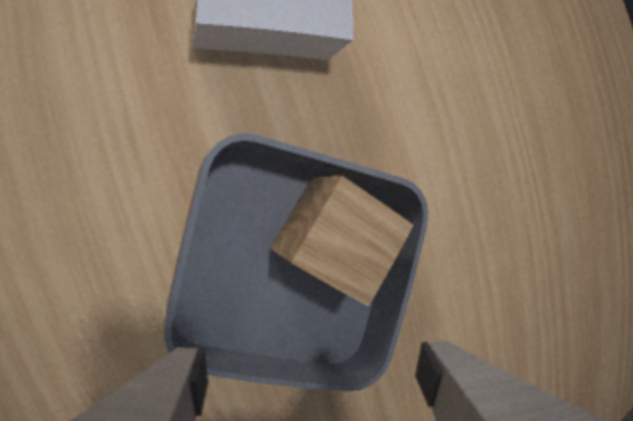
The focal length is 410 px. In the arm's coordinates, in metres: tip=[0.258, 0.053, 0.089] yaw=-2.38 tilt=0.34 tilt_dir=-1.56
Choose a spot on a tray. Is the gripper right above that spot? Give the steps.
Tray: at (270, 295)
Going straight down, the gripper lands at: (256, 291)
Error right in the picture ≈ 0.007 m
Error up in the picture ≈ -0.003 m
Picture right, in the arm's axes = (cos(yaw), sin(yaw)) = (cos(-2.38), sin(-2.38)) = (-0.724, -0.690)
Picture up, in the arm's axes = (-sin(yaw), cos(yaw)) = (0.690, -0.724)
Move = error right · picture right + error up · picture up = 0.007 · (-0.724, -0.690) + (-0.003) · (0.690, -0.724) = (-0.007, -0.003) m
Goal = tip + move = (0.258, 0.053) + (-0.007, -0.003) = (0.251, 0.050) m
Distance to move = √((-0.007)² + (-0.003)²) = 0.008 m
Lined up (within 0.02 m)? 0.008 < 0.02, so yes
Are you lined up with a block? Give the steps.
Block: at (342, 236)
Going straight down, the gripper lands at: (256, 291)
Error right in the picture ≈ 0.029 m
Error up in the picture ≈ 0.032 m
Picture right, in the arm's axes = (cos(yaw), sin(yaw)) = (cos(-2.38), sin(-2.38)) = (-0.724, -0.690)
Picture up, in the arm's axes = (-sin(yaw), cos(yaw)) = (0.690, -0.724)
Move = error right · picture right + error up · picture up = 0.029 · (-0.724, -0.690) + 0.032 · (0.690, -0.724) = (0.001, -0.043) m
Goal = tip + move = (0.258, 0.053) + (0.001, -0.043) = (0.259, 0.010) m
Distance to move = √(0.001² + (-0.043)²) = 0.043 m
Lined up (within 0.02 m)? 0.043 ≥ 0.02, so no
